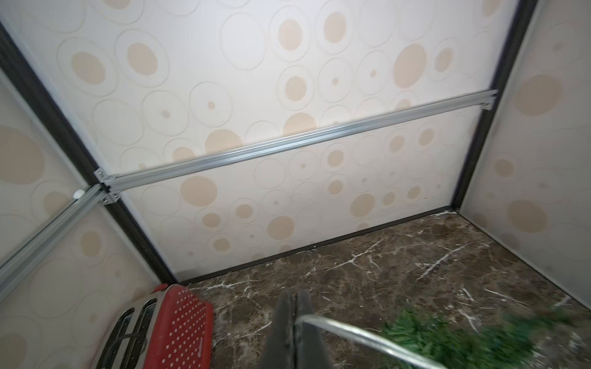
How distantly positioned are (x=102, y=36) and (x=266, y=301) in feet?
2.44

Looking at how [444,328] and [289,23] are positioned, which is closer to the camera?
[444,328]

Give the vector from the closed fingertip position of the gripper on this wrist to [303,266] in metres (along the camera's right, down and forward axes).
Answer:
(0.040, 0.226, 0.651)

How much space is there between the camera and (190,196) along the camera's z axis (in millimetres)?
637

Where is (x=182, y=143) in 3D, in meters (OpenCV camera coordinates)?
(-0.297, -0.104, 0.556)

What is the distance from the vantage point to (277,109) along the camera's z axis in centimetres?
56.7

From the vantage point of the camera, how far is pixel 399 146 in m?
0.72

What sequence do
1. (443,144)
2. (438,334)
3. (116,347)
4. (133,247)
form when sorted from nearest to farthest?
(438,334) → (116,347) → (133,247) → (443,144)

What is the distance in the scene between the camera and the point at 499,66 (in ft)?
2.11

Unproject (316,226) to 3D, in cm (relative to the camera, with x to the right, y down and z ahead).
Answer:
(9.3, 15.8, 82.3)

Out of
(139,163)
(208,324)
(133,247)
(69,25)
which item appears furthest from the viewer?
(133,247)

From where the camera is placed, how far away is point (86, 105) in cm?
46.9

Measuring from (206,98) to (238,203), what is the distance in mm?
313

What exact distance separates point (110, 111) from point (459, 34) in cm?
92.9

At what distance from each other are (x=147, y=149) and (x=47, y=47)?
0.795 ft

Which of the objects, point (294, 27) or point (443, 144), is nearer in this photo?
point (294, 27)

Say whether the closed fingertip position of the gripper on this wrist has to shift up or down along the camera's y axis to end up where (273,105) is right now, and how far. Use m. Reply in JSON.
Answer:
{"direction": "up", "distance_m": 0.250}

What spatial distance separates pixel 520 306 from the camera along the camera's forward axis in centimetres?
55.6

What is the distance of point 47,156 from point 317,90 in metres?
0.63

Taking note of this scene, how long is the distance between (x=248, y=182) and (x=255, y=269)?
318 mm

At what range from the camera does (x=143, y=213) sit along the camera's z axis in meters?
0.63

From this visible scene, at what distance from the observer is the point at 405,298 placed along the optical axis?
0.61 metres

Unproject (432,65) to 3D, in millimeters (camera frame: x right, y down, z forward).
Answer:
(410, -325, 604)

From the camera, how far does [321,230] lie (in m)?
0.84

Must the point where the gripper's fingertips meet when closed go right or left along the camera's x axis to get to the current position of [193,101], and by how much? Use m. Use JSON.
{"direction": "left", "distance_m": 0.247}

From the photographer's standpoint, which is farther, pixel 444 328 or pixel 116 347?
pixel 116 347

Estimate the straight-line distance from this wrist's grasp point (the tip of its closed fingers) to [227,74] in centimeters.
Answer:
52.9
